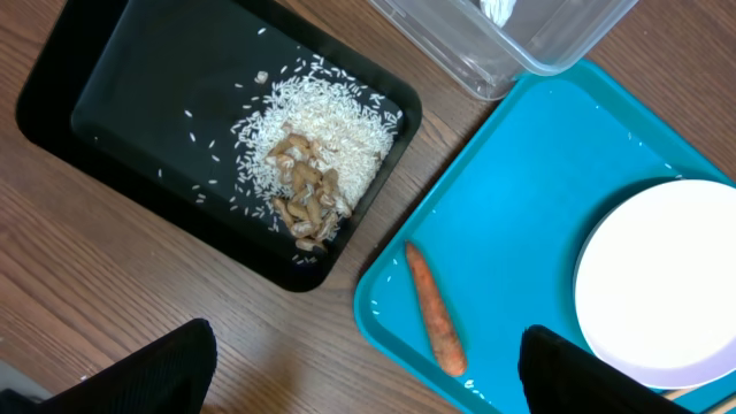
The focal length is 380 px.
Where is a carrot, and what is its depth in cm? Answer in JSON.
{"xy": [449, 351], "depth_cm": 32.0}
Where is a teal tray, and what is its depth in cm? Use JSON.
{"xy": [570, 148], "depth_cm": 32.7}
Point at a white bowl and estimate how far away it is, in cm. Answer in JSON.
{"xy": [656, 281], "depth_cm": 33.8}
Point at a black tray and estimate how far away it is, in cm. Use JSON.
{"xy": [185, 47], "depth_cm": 31.2}
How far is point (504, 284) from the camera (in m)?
0.340
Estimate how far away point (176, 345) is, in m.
0.077
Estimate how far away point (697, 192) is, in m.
0.323
